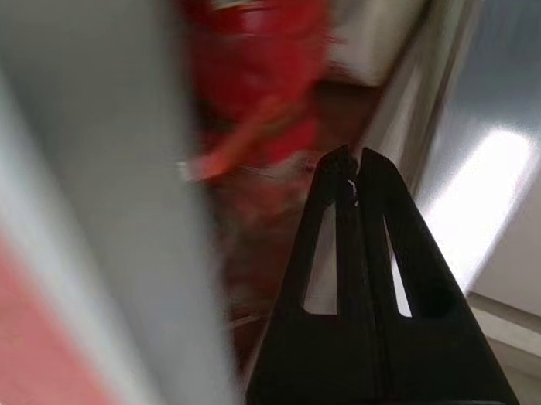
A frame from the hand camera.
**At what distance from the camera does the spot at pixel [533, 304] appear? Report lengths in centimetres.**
118.5

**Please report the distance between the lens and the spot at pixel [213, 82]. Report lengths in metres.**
0.318

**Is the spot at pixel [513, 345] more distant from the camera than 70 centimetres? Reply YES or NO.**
YES

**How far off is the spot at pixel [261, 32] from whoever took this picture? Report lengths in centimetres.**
29.5

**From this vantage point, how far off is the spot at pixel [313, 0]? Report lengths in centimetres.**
29.5

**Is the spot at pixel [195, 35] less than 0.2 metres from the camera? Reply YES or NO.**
NO

